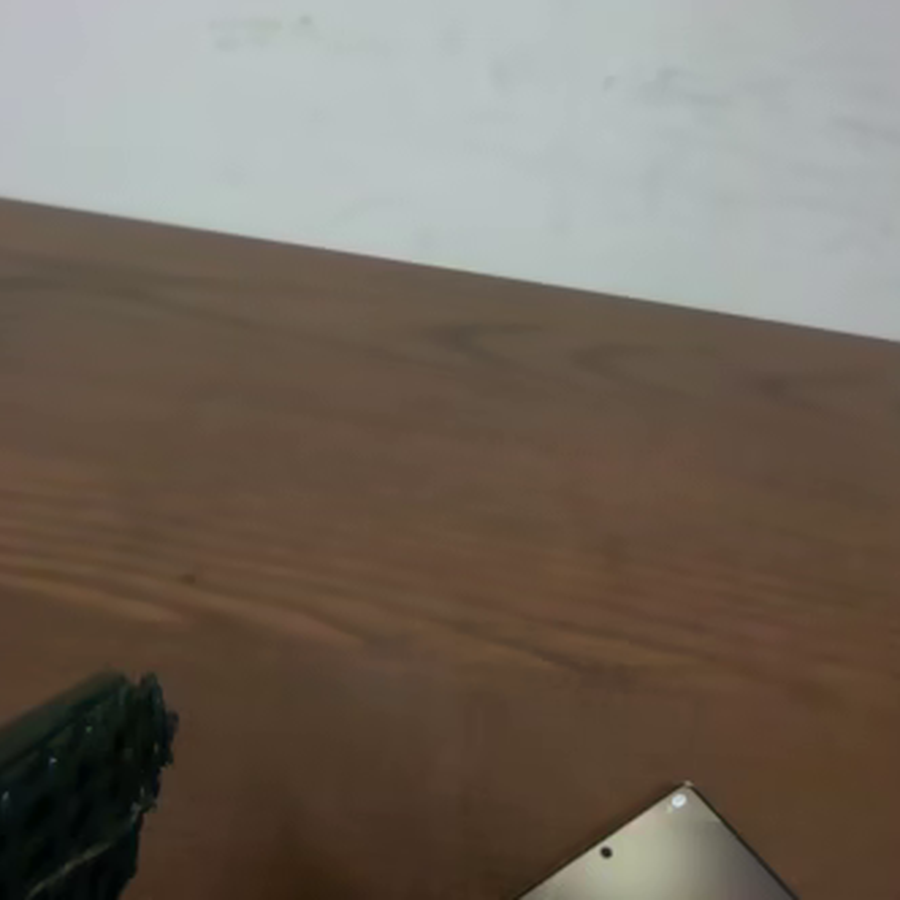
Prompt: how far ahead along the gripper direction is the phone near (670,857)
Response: About 10.1 centimeters.

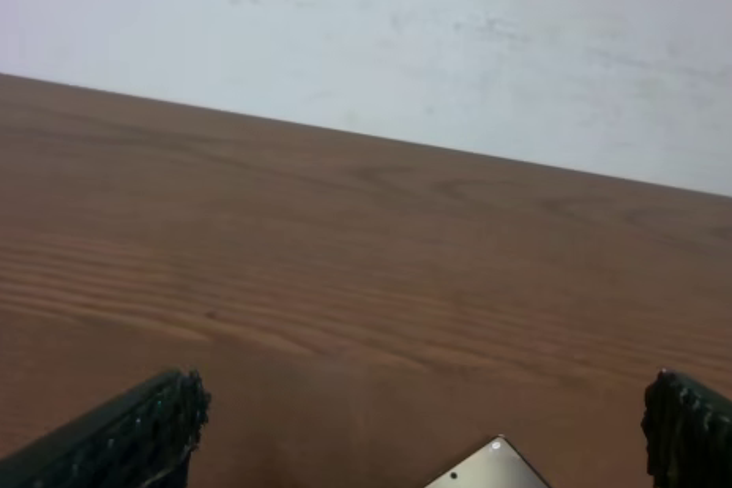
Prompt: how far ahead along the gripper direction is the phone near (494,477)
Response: About 10.1 centimeters.

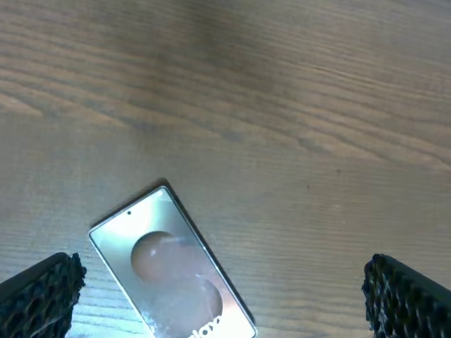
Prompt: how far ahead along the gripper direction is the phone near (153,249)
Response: About 15.1 centimeters.

